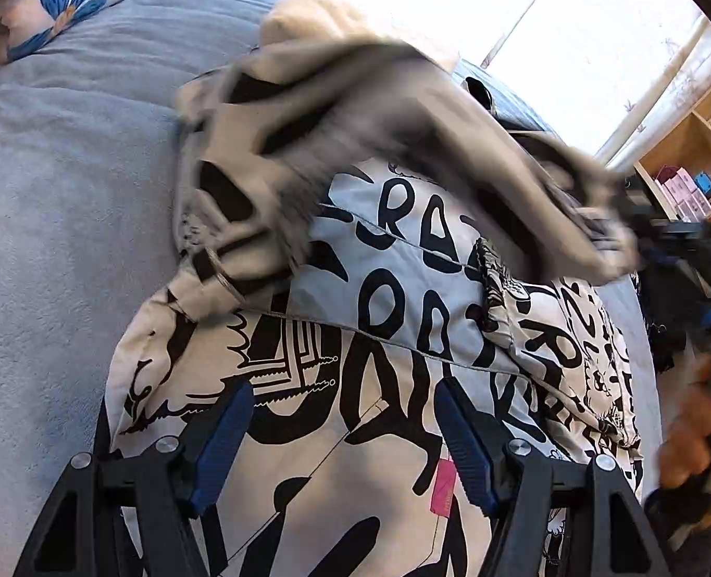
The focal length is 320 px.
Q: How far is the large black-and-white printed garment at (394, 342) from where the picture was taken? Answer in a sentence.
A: As far as I can tell, the large black-and-white printed garment at (394, 342) is 22.5 centimetres from the camera.
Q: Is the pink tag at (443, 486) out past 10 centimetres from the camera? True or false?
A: true
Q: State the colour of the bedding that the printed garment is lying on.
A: The bedding is greyish blue.
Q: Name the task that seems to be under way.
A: Folding a garment
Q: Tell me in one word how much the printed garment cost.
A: Unknown
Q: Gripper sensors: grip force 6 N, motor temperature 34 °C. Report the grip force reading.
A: 6 N
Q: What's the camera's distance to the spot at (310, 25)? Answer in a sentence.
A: The depth of the spot at (310, 25) is 28.8 centimetres.
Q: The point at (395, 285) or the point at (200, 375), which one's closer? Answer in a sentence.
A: Measured from the camera, the closer of the point at (200, 375) and the point at (395, 285) is the point at (200, 375).
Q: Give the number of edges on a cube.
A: Twelve edges
